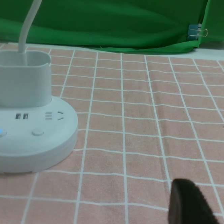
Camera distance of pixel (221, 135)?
The scene depth at pixel (221, 135) is 40.9 cm.
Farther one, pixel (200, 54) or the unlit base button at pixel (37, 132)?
Of pixel (200, 54) and the unlit base button at pixel (37, 132), the one farther from the camera is pixel (200, 54).
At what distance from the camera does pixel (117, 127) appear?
From the lens, pixel (117, 127) is about 39.9 cm away.
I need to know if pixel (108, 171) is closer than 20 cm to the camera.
No.
